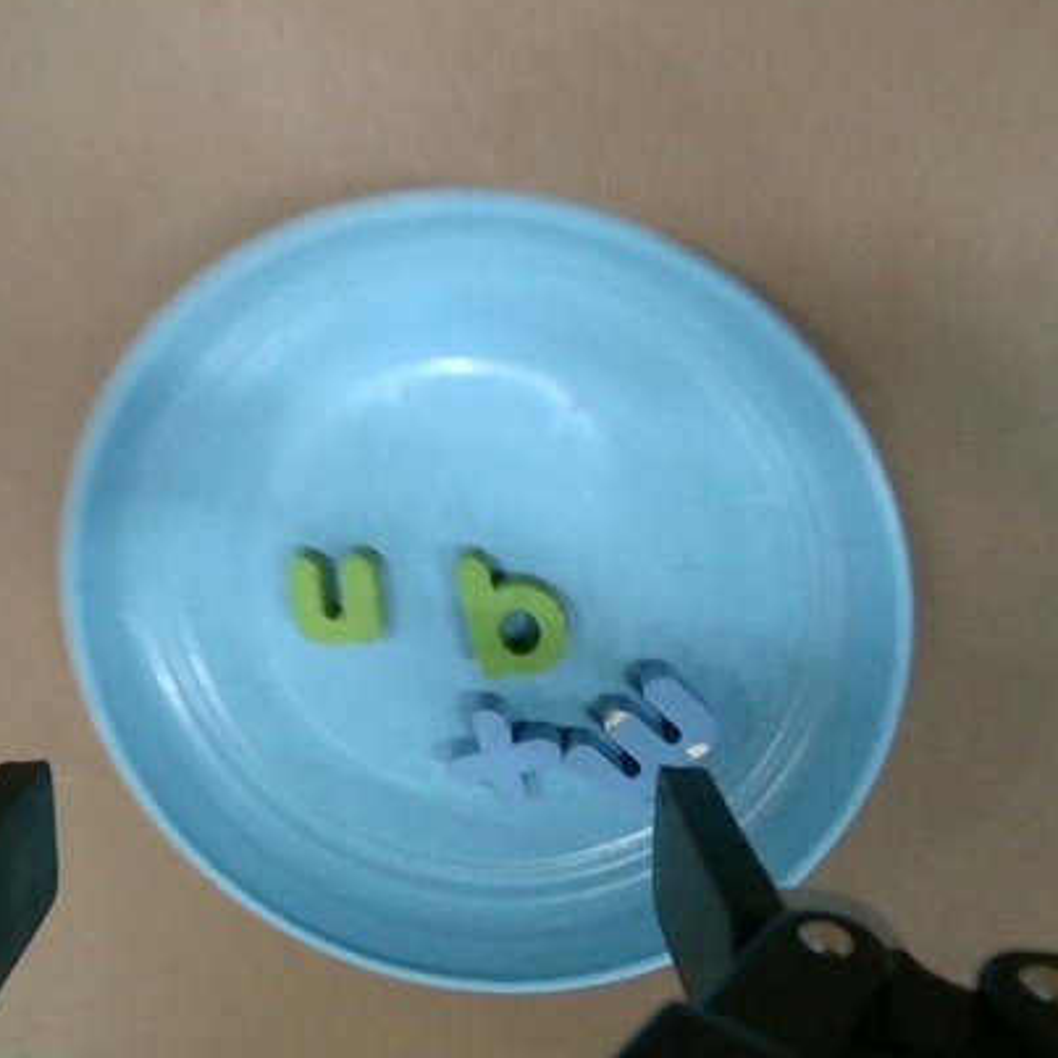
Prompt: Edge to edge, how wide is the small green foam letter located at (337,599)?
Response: 0.023 meters

